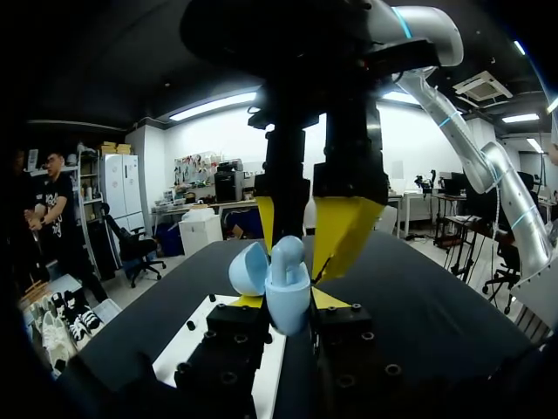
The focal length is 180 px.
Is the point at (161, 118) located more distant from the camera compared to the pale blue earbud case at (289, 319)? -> Yep
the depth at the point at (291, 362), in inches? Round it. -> 7
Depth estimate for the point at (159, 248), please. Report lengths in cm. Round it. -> 254
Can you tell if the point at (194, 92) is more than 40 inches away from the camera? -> Yep
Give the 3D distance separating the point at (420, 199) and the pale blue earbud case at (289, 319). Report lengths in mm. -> 3760
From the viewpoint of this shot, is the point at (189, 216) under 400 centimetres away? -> Yep
